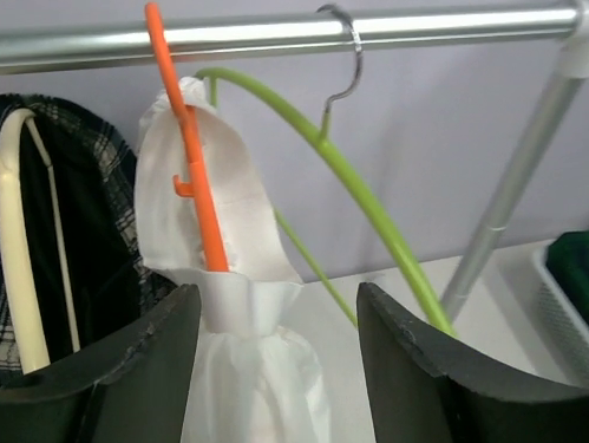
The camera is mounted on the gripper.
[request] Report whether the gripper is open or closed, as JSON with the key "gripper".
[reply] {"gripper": "open"}
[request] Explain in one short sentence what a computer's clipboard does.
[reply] It temporarily holds copied or cut data so that it can be pasted elsewhere.
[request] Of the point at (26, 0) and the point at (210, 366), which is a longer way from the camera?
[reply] The point at (26, 0).
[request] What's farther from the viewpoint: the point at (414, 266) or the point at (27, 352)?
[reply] The point at (414, 266).
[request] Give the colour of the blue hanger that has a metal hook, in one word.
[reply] Green
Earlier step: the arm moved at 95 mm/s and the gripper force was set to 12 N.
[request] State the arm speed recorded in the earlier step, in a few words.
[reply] 95 mm/s
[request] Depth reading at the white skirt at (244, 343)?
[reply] 21.2 cm.
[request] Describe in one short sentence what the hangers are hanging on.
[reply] The hangers are on a shiny metal rail of a clothes rack.
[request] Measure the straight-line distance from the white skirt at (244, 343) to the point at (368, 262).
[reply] 61.9 cm.
